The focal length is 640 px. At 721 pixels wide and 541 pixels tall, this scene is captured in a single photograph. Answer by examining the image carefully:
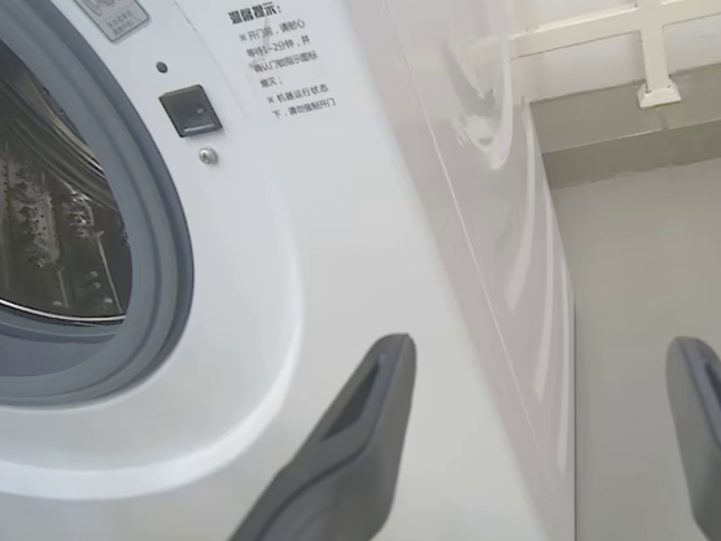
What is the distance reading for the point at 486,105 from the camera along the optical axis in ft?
1.546

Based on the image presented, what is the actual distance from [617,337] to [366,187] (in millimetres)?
547

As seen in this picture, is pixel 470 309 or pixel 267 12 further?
pixel 470 309

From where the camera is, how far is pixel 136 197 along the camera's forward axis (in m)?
0.362

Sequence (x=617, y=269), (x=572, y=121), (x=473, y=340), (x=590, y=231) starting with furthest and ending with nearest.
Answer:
(x=572, y=121)
(x=590, y=231)
(x=617, y=269)
(x=473, y=340)

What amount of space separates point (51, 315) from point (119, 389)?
5.24 inches

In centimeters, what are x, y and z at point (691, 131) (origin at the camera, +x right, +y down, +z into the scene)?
(54.1, -23.7, 98.4)

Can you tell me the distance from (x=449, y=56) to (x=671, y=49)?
3.250 feet

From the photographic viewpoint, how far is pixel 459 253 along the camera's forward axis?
0.342 m

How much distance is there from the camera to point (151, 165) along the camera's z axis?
351 mm

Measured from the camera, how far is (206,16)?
27.7 centimetres

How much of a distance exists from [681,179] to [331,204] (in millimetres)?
872

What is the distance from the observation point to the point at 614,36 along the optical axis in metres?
1.071

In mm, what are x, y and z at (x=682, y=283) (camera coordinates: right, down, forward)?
(415, 15, 771)

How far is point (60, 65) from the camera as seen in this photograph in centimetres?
32.9

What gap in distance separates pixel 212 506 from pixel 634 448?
0.390 meters

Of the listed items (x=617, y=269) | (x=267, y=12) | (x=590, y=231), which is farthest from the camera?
(x=590, y=231)

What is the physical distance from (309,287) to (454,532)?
223mm

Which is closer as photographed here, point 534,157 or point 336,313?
point 336,313

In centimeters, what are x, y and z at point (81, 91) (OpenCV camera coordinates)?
(-12.5, -8.2, 33.4)

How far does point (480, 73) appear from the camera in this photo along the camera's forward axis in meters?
0.461

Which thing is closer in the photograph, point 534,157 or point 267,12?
point 267,12

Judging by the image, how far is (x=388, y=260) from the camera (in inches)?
12.66
